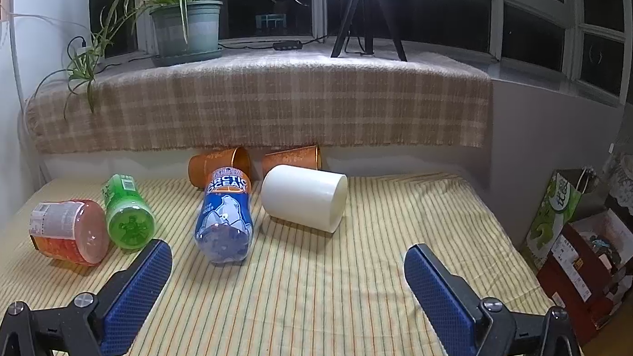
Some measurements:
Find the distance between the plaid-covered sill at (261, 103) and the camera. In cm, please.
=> 42.1 cm
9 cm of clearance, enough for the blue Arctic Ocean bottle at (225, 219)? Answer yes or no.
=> Yes
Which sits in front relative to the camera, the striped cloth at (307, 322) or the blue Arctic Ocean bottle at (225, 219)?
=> The striped cloth
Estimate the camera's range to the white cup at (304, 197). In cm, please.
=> 33.3 cm
